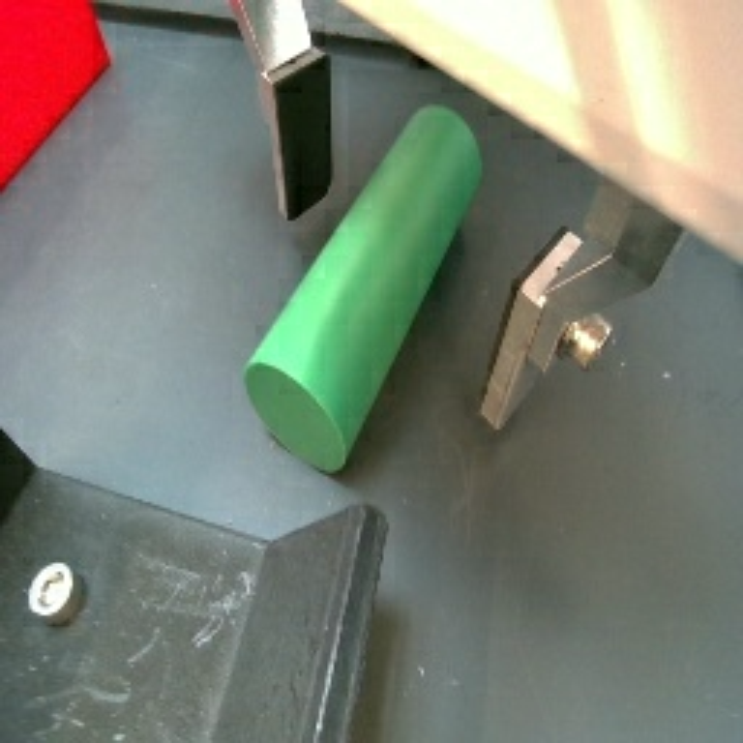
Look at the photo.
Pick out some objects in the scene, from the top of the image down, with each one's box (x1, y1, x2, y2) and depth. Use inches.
- red block: [0, 0, 110, 192]; 8.4 in
- green cylinder: [244, 107, 482, 473]; 4.3 in

